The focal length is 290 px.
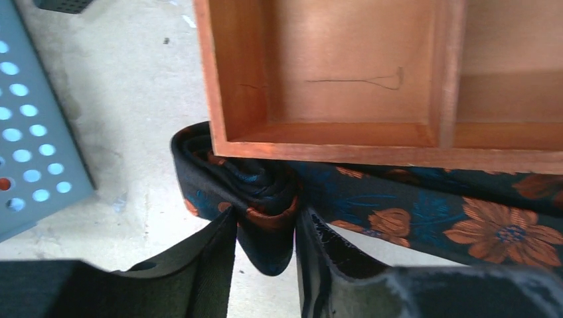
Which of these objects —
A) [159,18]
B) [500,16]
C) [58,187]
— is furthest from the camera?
[58,187]

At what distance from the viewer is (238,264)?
0.207 m

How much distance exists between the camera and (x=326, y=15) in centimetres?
13.2

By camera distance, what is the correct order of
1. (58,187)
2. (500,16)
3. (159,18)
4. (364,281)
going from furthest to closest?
(58,187), (159,18), (500,16), (364,281)

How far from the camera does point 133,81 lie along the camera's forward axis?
18.9cm

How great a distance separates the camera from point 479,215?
0.124 metres

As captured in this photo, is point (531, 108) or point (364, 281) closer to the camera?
point (364, 281)

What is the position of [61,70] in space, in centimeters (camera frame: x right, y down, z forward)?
(-16.7, -6.8, 21.0)

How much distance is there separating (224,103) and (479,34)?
10.7cm

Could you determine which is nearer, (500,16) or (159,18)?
(500,16)

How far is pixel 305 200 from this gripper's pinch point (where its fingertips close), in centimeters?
1.9

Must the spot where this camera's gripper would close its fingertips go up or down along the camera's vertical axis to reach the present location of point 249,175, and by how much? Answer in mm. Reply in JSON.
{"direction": "up", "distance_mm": 18}

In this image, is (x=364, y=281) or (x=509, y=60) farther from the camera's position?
(x=509, y=60)

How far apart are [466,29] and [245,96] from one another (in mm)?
97

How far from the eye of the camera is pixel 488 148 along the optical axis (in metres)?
0.088

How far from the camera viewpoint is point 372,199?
14.0 centimetres

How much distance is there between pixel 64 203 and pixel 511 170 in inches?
10.55

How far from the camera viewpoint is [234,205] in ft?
0.439

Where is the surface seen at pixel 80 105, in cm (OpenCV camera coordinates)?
(-15.6, -4.3, 21.4)

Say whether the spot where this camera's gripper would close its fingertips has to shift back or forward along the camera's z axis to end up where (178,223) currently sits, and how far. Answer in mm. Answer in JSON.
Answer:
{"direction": "forward", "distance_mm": 68}

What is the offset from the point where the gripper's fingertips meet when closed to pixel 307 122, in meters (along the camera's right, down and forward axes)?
(0.019, -0.046, 0.003)

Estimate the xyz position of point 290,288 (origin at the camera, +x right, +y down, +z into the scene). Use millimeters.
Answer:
(3, 87, 196)

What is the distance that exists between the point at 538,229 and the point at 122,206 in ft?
0.872

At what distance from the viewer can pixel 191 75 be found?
0.563 ft

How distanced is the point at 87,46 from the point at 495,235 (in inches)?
10.40

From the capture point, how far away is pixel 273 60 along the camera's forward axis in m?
0.147

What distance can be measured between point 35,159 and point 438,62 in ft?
0.827
